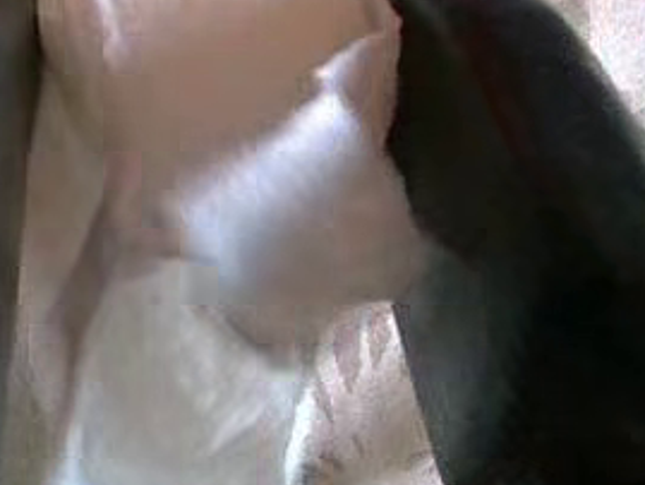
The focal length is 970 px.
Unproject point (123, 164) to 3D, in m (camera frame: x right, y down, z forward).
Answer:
(-0.017, -0.007, 0.083)

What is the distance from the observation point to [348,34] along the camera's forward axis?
8.4cm

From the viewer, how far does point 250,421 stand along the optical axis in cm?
9.2

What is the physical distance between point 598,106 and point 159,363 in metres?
0.043

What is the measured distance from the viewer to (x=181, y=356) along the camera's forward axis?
86 mm

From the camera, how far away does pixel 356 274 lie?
3.24 inches

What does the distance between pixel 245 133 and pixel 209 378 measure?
22 mm

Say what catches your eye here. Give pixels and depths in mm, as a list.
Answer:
- crumpled white tissue [216, 236]: 79 mm

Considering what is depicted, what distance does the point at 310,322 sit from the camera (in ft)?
0.279

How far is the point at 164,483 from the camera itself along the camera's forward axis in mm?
96

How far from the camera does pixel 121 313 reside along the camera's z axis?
8.6 cm

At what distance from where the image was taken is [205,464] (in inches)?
3.70

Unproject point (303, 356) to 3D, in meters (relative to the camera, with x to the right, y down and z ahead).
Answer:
(-0.002, 0.010, 0.088)
